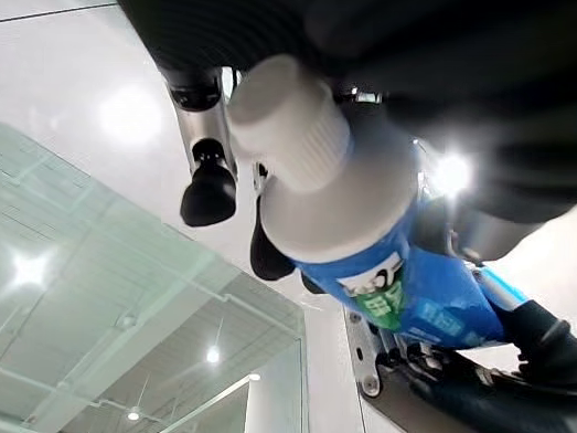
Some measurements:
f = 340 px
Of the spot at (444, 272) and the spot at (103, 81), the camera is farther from the spot at (103, 81).
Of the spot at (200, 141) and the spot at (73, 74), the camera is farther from the spot at (73, 74).
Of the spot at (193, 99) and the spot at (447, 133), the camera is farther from the spot at (193, 99).
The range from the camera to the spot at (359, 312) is 13.4 cm.
